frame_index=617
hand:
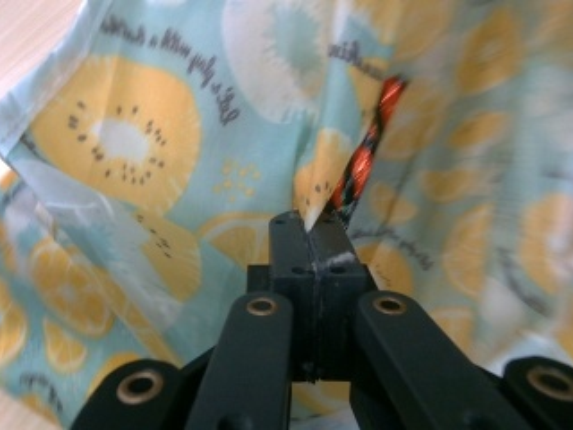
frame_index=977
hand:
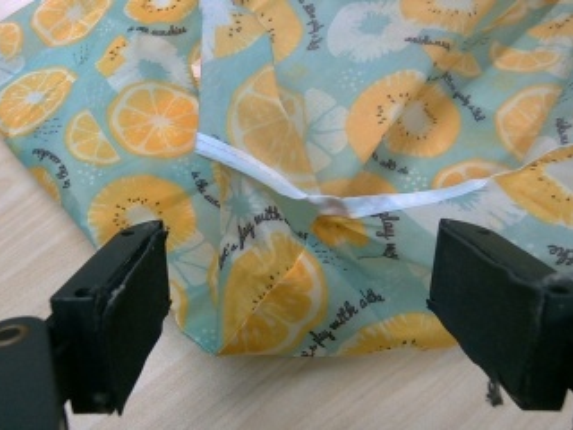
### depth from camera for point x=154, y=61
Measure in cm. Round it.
About 21 centimeters.

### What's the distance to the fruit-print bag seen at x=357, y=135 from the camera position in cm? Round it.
The camera is 18 centimeters from the fruit-print bag seen at x=357, y=135.

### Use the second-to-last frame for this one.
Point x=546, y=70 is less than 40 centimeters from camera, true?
yep

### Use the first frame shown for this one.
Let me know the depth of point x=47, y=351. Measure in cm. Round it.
It's roughly 22 centimeters from the lens.

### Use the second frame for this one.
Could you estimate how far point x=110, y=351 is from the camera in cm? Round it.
The depth is 7 centimeters.

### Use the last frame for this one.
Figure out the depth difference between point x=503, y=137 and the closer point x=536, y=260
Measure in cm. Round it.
Roughly 11 centimeters farther from the camera.

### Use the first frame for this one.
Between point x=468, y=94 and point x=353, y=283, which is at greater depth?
I'd go with point x=468, y=94.

